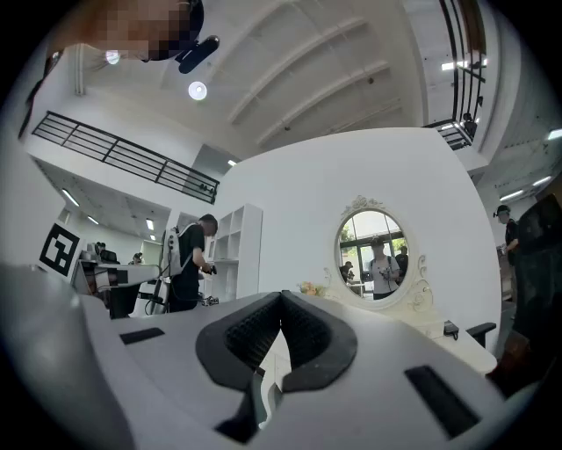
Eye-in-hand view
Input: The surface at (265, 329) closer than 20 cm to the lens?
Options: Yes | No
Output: Yes
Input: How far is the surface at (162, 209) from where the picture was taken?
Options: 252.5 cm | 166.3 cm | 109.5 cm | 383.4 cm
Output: 252.5 cm
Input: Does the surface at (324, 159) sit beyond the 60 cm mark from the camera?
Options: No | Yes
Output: Yes
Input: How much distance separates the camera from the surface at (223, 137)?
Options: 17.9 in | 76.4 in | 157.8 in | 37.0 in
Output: 157.8 in
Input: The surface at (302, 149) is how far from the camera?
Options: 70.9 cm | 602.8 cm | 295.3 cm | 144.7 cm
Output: 144.7 cm
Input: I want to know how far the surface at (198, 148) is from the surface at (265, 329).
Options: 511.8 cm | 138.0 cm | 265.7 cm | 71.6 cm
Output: 511.8 cm
